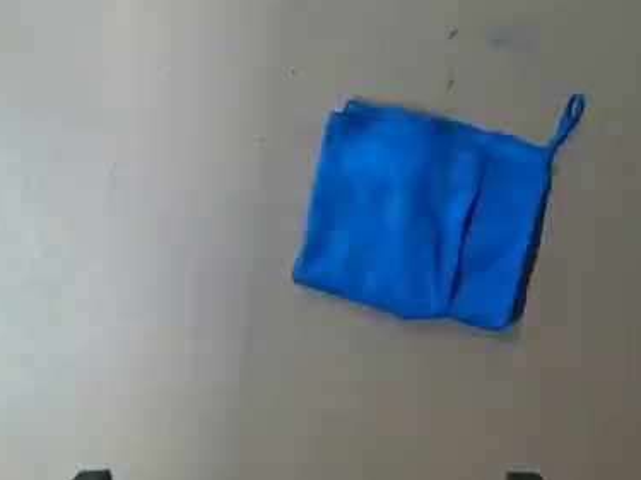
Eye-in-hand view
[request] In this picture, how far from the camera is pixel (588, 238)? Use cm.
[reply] 49.0 centimeters
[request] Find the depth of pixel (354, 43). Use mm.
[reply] 491 millimeters
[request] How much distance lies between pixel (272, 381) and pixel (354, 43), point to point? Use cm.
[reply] 26.8 centimeters
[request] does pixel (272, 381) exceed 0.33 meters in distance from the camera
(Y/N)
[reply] Y
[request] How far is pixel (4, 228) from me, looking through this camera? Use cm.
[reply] 53.5 centimeters
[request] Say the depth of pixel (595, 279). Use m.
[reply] 0.493 meters
